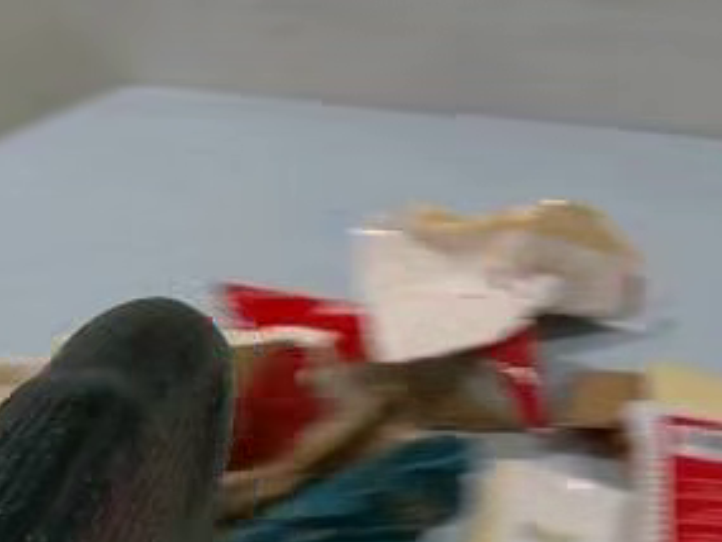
[request] Which is nearer in depth, the spot at (274, 403) or the spot at (16, 411)?
[reply] The spot at (16, 411)
[request] Which is nearer in depth, the spot at (594, 54) or the spot at (153, 317)?
[reply] The spot at (153, 317)
[request] Which is nearer in depth, the spot at (487, 388) or the spot at (135, 434)?
[reply] The spot at (135, 434)
[request] Estimate the camera's range to the spot at (621, 495). Roughly is fine.
[reply] 12 inches
[request] How far from the spot at (153, 317) is the spot at (594, 54)? Roughly is fine.
[reply] 33 inches
[request] Estimate the distance that separates the spot at (16, 411) and the spot at (487, 388). Roughly is fine.
[reply] 12 inches
